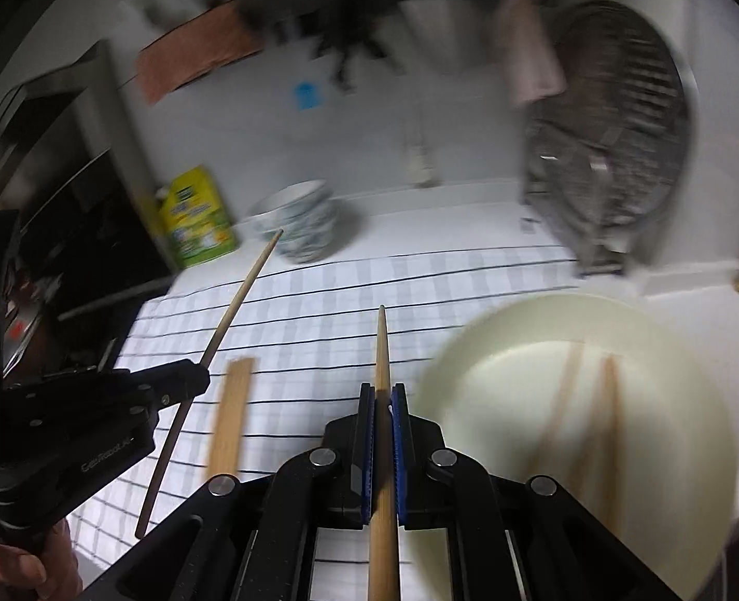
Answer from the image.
Quick one: depth of pixel (607, 493)? Answer: 159mm
From where this photo was taken, how far away is pixel (517, 122)? Answer: 425mm
I want to know how far pixel (500, 410) is from the camera. Answer: 237mm
What's the extra depth of pixel (181, 135) beyond pixel (252, 376)? Answer: 94mm
Of pixel (498, 115) and pixel (461, 390), which is a longer way from the camera? Answer: Pixel (498, 115)
how far between pixel (500, 410) and pixel (181, 135) Answer: 616mm
